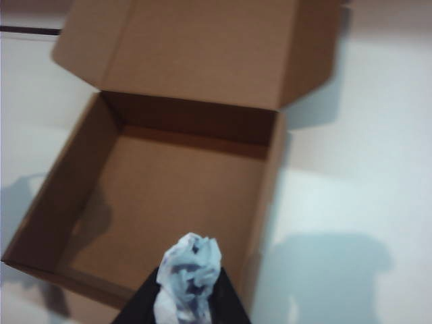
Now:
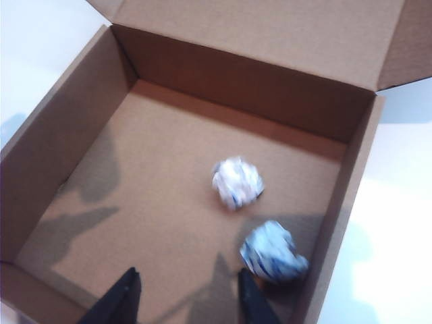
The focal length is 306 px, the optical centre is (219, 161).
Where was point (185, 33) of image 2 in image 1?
[151, 90]
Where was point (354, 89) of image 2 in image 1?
[264, 110]
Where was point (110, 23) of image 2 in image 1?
[98, 90]
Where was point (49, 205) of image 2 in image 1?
[74, 226]
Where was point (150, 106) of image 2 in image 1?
[137, 143]
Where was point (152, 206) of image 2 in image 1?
[147, 213]
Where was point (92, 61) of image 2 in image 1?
[90, 119]
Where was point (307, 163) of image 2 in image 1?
[251, 164]
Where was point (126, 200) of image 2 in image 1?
[129, 213]
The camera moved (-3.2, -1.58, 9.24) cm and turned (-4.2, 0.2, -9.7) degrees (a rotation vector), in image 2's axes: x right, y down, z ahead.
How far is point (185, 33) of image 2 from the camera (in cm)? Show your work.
Match in image 1: (151, 90)
Lens distortion: small
With the camera's turn undone = (151, 90) rotated by (4.2, -0.2, 9.7) degrees = (164, 55)
Parallax in y = 55 - 33 = 22 px
Pixels from centre = 55 - 161 = -106 px
Depth = (focal length * move down - pixels from centre * move ahead) / parallax = (306 * (-1.58) - (-106) * 9.24) / 22 = (-483.48 - (-979.44)) / 22 = 495.96 / 22 = 22.5 cm
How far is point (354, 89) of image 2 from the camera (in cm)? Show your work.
Match in image 1: (264, 110)
Lens distortion: small
With the camera's turn undone = (264, 110) rotated by (4.2, -0.2, 9.7) degrees = (274, 95)
Parallax in x = 274 - 354 = -80 px
Pixels from centre = 274 - 219 = 55 px
Depth = (focal length * move right - pixels from centre * move ahead) / parallax = (306 * (-3.2) - 55 * 9.24) / (-80) = (-979.2 - 508.2) / (-80) = -1487.4 / (-80) = 18.6 cm
